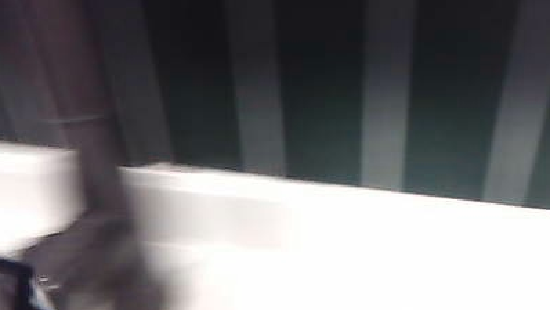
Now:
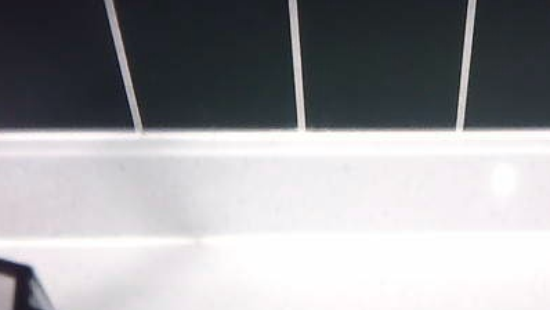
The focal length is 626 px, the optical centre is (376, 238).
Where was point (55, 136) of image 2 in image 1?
[441, 200]
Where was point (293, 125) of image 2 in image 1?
out of view
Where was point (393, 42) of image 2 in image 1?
out of view
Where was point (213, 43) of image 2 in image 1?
out of view
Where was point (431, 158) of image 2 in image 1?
out of view
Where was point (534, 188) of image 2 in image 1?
out of view
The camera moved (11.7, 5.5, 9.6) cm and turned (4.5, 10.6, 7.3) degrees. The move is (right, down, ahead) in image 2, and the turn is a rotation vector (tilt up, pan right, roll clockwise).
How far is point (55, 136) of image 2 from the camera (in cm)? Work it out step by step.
Same point in image 1: (441, 200)
Lens distortion: small
Without the rotation = (441, 200) rotated by (-4.5, -10.6, -7.3) degrees = (323, 249)
Disparity in x = 323 - 55 = 268 px
Pixels from centre = 323 - 376 = -53 px
Depth = (focal length * move right - pixels from centre * move ahead) / disparity = (626 * 11.7 - (-53) * 9.6) / 268 = (7324.2 - (-508.8)) / 268 = 7833 / 268 = 29.2 cm
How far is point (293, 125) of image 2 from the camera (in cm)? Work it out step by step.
Same point in image 1: out of view, so can't triangulate
Estimated depth ~ 30.0 cm
